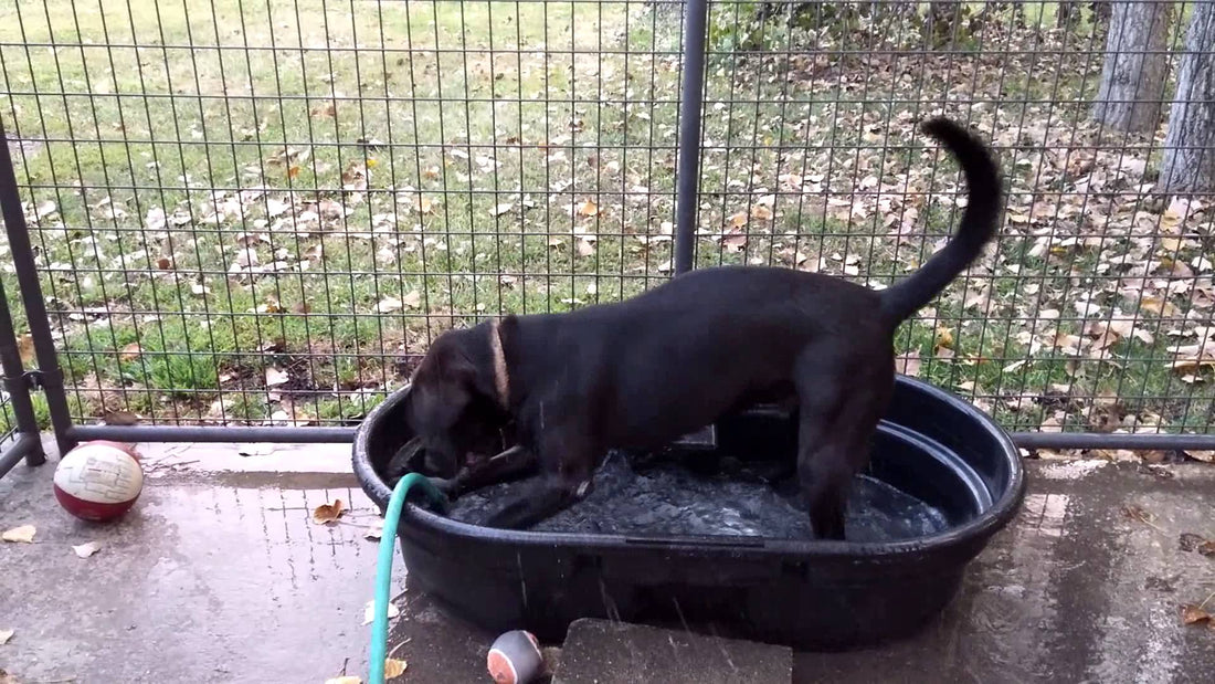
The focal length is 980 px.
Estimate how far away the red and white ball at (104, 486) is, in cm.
313.3
